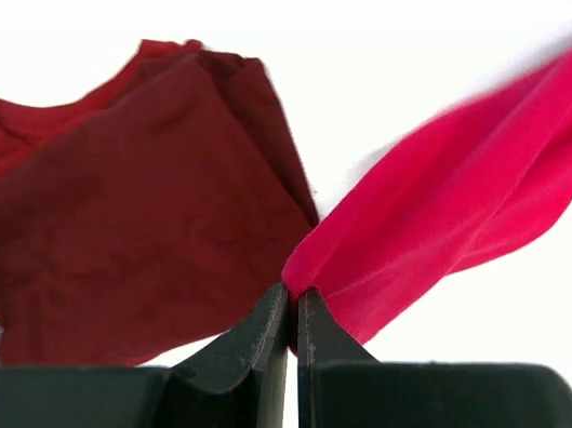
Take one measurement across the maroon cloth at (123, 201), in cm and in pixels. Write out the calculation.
True size ≈ 19.1 cm
Opposite edges: (90, 112), (177, 344)
Apparent size = √((177 − 90)² + (344 − 112)²) = 248 px
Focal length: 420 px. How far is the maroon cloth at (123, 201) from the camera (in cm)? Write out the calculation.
Distance = focal length × true size ÷ apparent size = 420 × 19.1 ÷ 248 = 32.3 cm
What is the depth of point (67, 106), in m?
0.348
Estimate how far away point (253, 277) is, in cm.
33.1
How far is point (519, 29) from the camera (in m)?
0.323
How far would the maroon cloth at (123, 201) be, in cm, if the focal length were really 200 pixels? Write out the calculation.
Distance = focal length × true size ÷ apparent size = 200 × 19.1 ÷ 248 = 15.4 cm
